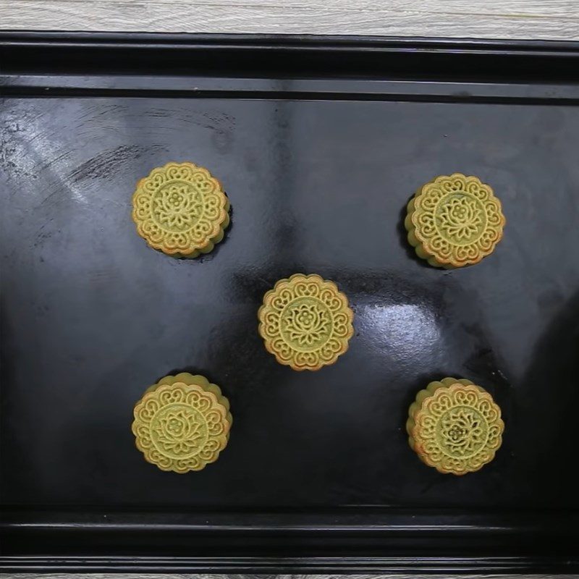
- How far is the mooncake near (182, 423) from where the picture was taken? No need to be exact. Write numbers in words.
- fifty centimetres
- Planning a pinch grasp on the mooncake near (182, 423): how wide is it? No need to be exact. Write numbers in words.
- six centimetres
